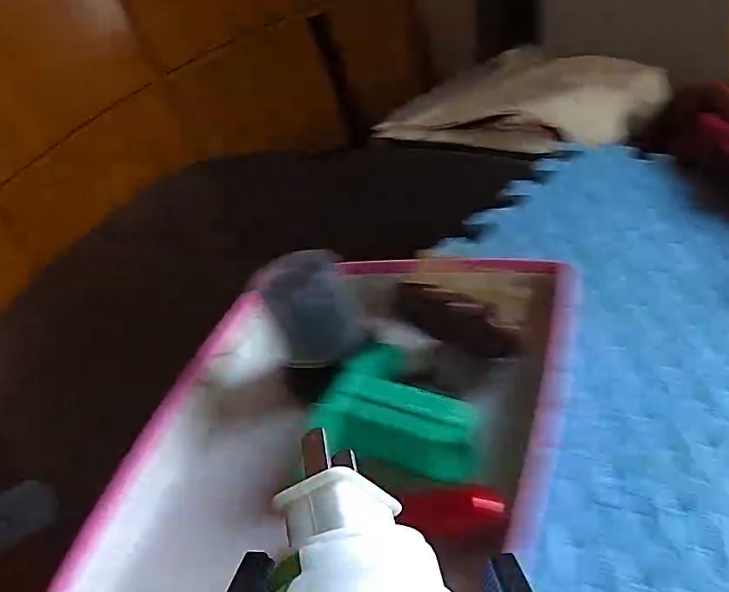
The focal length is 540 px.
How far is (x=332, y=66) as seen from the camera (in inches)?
47.90

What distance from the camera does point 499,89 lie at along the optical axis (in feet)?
2.333

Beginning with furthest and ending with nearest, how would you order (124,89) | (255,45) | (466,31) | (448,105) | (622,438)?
(466,31), (255,45), (124,89), (448,105), (622,438)

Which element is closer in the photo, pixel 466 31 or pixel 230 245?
pixel 230 245

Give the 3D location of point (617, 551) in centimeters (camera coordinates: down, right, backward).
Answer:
(9.0, 9.5, -16.5)

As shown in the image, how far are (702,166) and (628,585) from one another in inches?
13.59

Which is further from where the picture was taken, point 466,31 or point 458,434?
point 466,31

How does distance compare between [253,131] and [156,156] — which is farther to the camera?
[253,131]

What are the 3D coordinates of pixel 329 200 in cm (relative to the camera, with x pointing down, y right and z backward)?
(-9.5, -3.4, -52.3)

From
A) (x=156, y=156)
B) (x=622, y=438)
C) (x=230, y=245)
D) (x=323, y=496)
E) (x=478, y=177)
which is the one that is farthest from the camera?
(x=156, y=156)

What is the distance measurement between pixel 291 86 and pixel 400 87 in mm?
350

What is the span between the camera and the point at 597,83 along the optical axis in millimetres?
612

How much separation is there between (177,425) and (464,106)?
0.600m

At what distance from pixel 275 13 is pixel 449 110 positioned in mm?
609

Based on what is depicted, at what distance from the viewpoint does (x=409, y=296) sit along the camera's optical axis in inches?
9.48

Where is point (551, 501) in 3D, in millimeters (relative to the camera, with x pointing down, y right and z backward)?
(79, 75, -192)

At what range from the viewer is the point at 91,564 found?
208mm

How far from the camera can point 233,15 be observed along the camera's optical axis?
1010 mm

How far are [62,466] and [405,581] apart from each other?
0.344 m

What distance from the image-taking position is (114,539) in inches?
8.76

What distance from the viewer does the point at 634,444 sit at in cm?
20.0

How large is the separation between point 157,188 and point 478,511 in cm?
84.8

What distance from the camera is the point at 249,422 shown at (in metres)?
0.279
